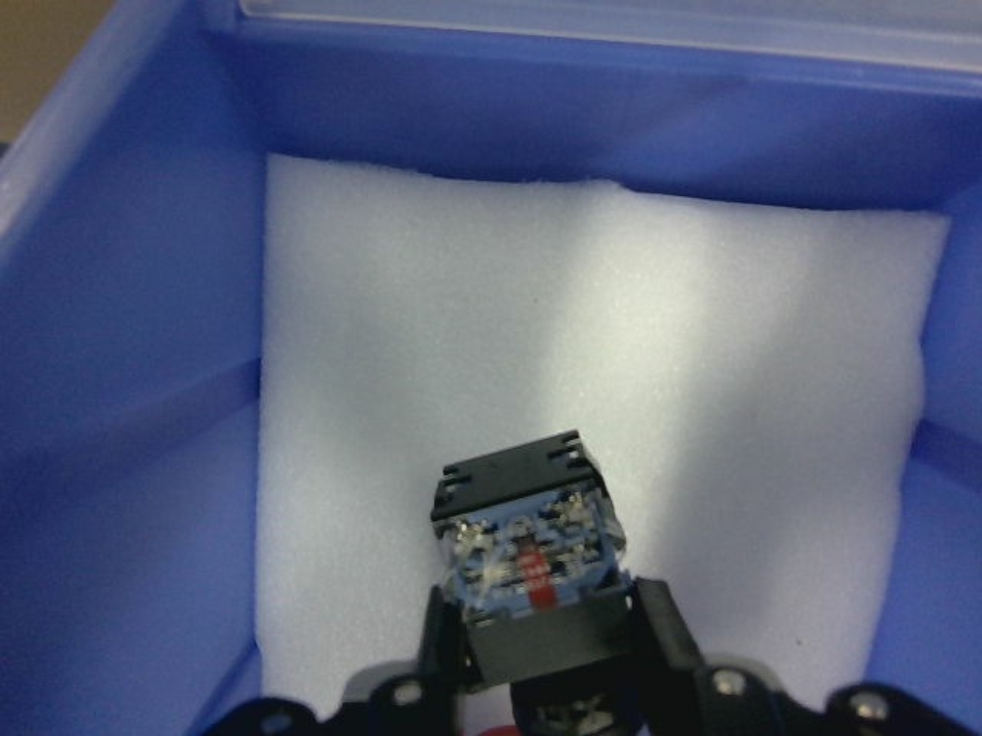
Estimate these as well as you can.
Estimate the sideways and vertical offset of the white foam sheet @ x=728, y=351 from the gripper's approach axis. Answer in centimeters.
4.9 centimeters to the right and 5.9 centimeters up

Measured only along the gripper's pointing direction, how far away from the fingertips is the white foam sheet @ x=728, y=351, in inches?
~1.2 inches

